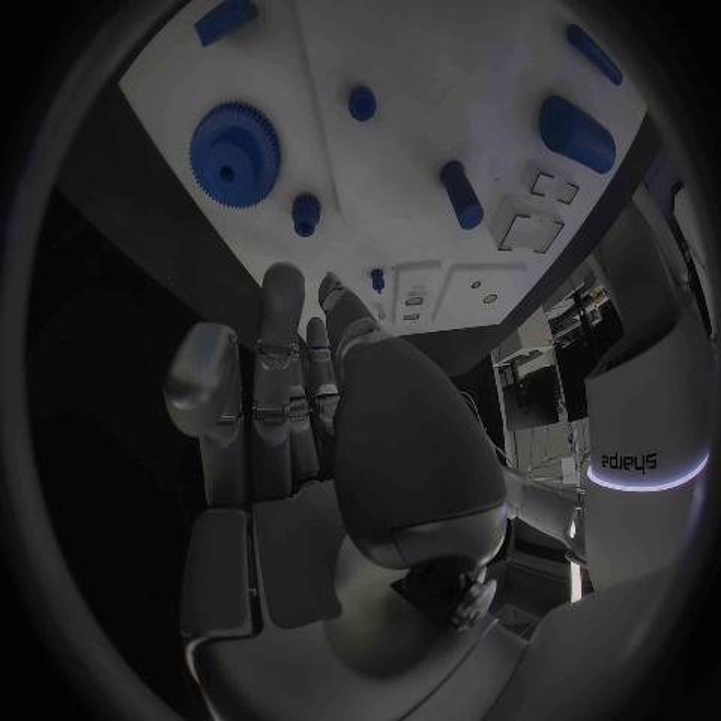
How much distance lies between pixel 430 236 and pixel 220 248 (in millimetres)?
208

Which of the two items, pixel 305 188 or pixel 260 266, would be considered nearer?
pixel 305 188

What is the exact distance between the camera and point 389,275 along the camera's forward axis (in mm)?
223

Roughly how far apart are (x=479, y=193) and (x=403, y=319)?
185mm

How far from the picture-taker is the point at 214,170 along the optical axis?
84 millimetres

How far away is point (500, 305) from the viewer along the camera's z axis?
10.84 inches

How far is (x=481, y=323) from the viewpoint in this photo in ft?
1.094

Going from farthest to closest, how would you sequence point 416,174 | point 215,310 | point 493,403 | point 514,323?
point 493,403, point 514,323, point 215,310, point 416,174

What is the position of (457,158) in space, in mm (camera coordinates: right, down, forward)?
(66, -106, 98)

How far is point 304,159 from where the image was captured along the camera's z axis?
0.109m

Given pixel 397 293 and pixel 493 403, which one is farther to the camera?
pixel 493 403

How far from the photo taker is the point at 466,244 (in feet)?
0.590

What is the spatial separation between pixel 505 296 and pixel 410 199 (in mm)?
225

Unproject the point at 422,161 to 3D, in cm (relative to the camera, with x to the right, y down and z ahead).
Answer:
(4.3, -10.3, 10.3)

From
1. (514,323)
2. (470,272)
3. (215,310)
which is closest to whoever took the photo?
(470,272)

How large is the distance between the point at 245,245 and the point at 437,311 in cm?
26.0

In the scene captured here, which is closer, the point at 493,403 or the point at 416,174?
the point at 416,174

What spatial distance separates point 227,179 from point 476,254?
0.239 metres

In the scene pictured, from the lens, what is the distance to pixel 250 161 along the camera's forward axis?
8.7 centimetres

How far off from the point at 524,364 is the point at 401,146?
1.923 m

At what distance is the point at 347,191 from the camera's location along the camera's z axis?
124 millimetres

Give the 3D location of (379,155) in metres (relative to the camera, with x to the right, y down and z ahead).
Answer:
(0.014, -0.102, 0.101)

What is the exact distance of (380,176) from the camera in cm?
11.4
